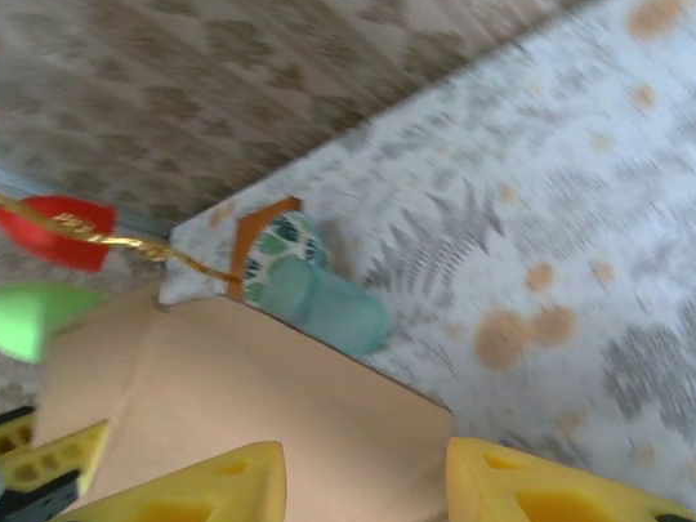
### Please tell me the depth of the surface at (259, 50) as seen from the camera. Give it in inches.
20.3 inches.

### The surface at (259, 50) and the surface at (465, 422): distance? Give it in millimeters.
404 millimeters.

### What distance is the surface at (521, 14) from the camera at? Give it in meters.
0.446 meters.

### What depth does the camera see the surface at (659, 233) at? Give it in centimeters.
32.0 centimeters.

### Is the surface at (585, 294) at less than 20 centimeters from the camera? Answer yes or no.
No.

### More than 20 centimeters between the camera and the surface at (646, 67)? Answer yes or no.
Yes.

